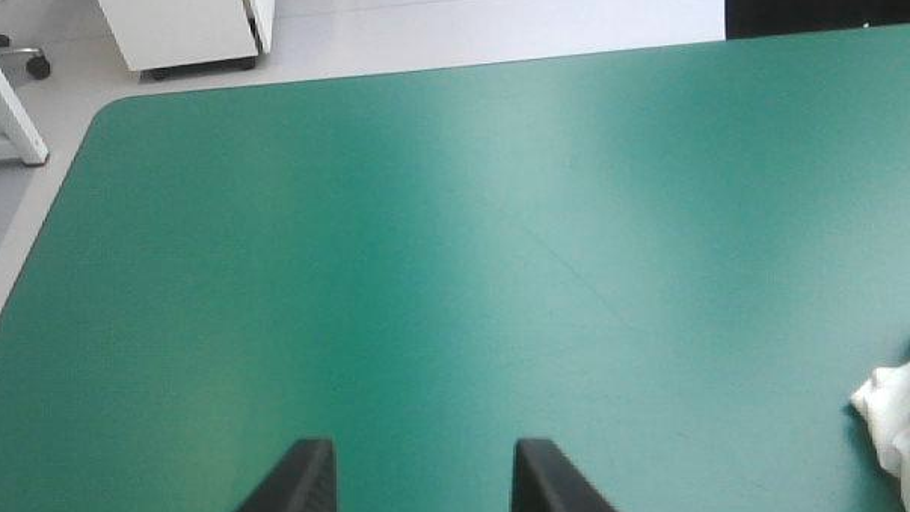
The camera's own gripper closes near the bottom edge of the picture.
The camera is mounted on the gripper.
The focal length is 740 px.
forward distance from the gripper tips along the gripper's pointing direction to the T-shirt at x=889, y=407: 26.1 cm.
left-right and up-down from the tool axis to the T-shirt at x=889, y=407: Right 25.7 cm, down 13.2 cm.
